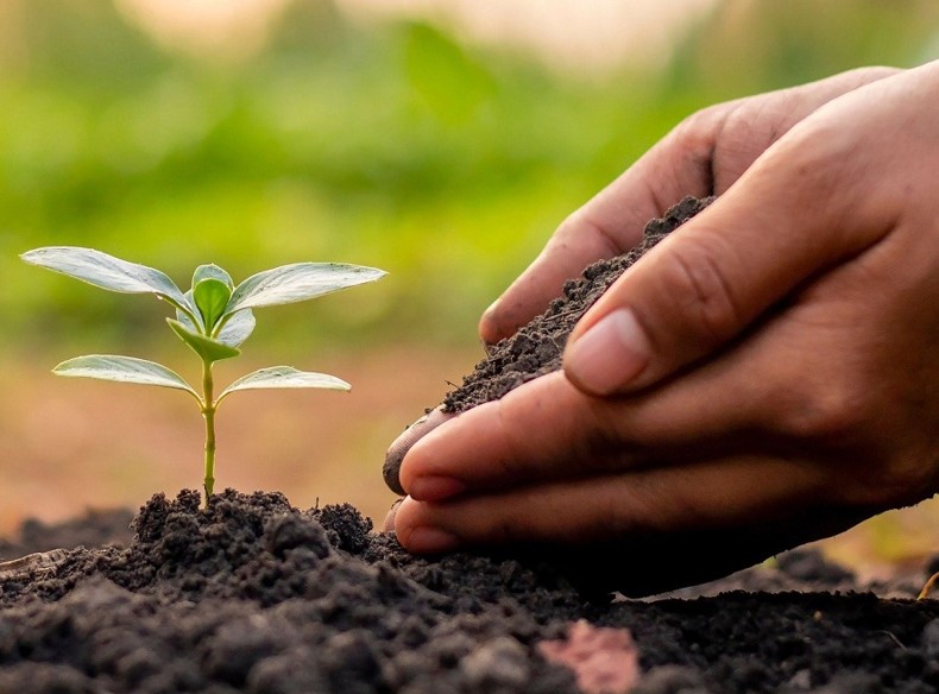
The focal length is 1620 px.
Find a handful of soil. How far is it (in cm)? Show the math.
Pixel: (543, 334)
Opposite edges: (384, 474), (712, 196)
Apparent size = sqrt((712 - 384)^2 + (474 - 196)^2) = 430 px
Real size: about 8.8 cm
Depth = focal length * real size / apparent size = 1620 * 8.8 / 430 = 33.2 cm
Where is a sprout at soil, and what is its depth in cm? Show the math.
Pixel: (202, 325)
Opposite edges: (20, 257), (377, 278)
Apparent size = sqrt((377 - 20)^2 + (278 - 257)^2) = 358 px
Real size: about 6.8 cm
Depth = focal length * real size / apparent size = 1620 * 6.8 / 358 = 30.8 cm
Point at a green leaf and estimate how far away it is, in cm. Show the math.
Pixel: (106, 271)
Opposite edges: (23, 253), (182, 292)
Apparent size = sqrt((182 - 23)^2 + (292 - 253)^2) = 164 px
Real size: about 3.0 cm
Depth = focal length * real size / apparent size = 1620 * 3.0 / 164 = 29.6 cm
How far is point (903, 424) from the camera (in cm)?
29.6
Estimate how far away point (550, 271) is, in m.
0.396
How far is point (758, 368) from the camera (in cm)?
28.9
